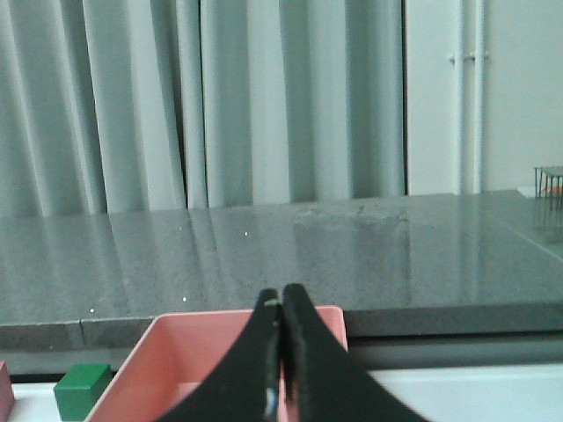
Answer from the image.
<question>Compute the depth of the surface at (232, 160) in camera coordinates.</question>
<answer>roughly 118.7 centimeters</answer>
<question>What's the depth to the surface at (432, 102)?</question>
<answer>roughly 111.4 centimeters</answer>
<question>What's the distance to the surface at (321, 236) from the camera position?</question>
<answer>roughly 87.0 centimeters</answer>
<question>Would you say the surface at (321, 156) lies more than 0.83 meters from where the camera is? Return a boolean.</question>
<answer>true</answer>
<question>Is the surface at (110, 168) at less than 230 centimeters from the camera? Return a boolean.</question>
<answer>true</answer>
